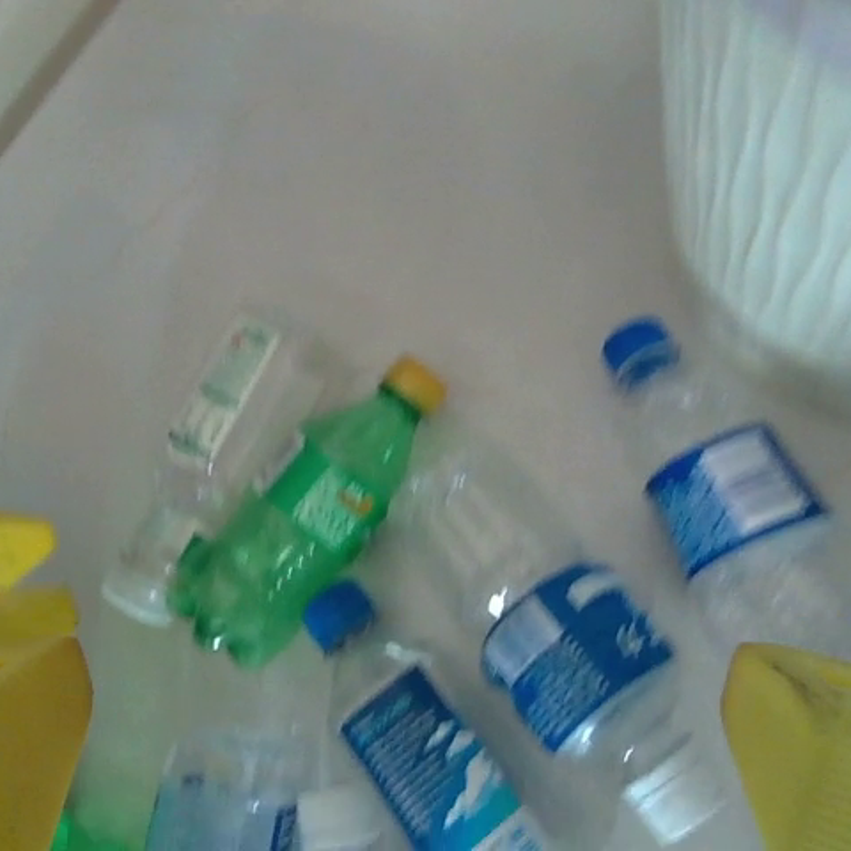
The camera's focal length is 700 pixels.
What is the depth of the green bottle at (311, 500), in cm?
31.3
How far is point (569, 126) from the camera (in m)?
0.403
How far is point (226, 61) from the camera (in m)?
0.520
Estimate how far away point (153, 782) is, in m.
0.337
